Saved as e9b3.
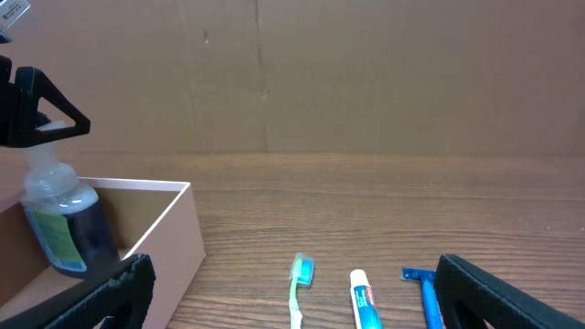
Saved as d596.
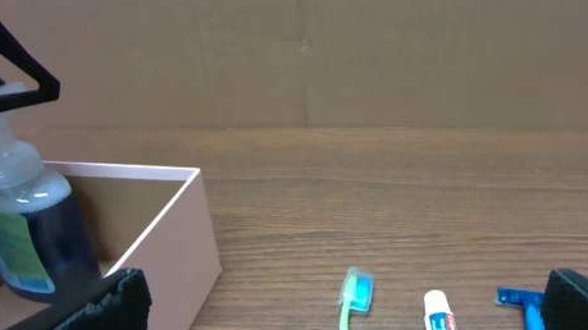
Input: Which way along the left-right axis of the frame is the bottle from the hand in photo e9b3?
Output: Left.
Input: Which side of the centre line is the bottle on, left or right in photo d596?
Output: Left.
